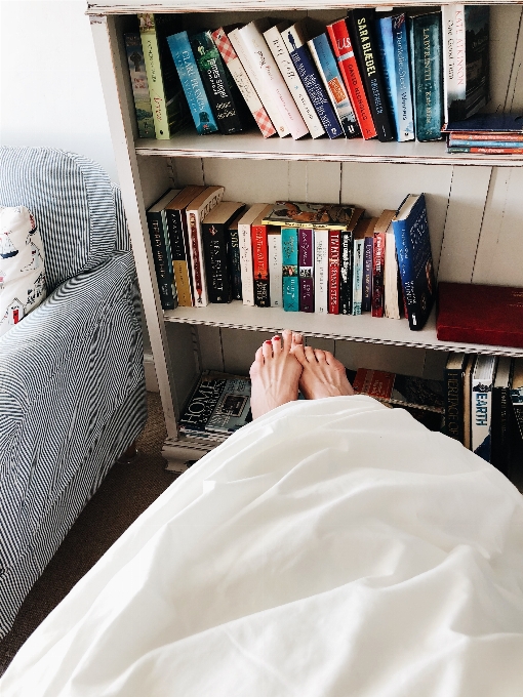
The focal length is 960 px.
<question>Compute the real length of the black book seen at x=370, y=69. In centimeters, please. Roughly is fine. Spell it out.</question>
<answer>Twenty-three centimetres</answer>
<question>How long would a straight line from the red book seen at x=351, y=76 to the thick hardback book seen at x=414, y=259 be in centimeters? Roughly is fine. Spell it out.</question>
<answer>Thirty-four centimetres</answer>
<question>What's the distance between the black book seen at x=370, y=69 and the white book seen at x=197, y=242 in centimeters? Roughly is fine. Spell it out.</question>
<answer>Forty-seven centimetres</answer>
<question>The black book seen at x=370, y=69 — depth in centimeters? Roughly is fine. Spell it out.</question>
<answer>One hundred sixty-two centimetres</answer>
